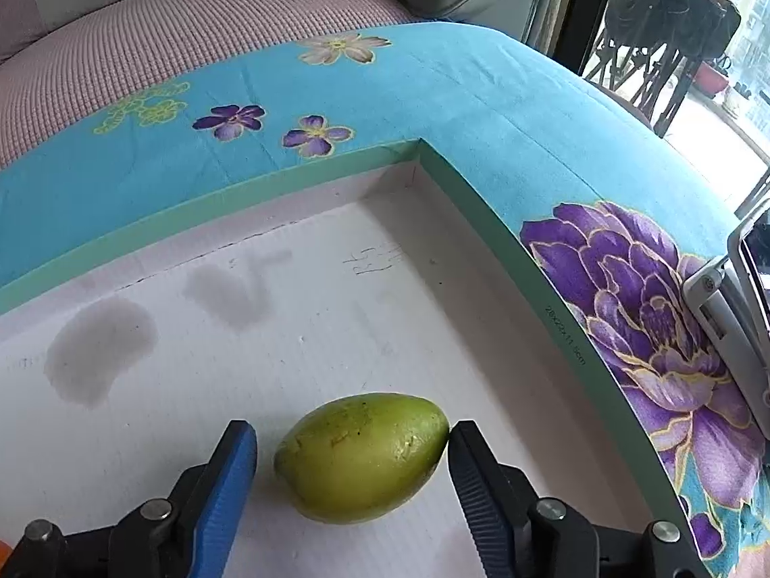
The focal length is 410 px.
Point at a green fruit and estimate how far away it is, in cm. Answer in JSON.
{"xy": [356, 458], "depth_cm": 10.8}
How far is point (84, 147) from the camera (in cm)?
24.2
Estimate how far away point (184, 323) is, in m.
0.17
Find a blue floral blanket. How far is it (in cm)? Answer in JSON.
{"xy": [604, 205], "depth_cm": 20.4}
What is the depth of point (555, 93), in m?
0.27
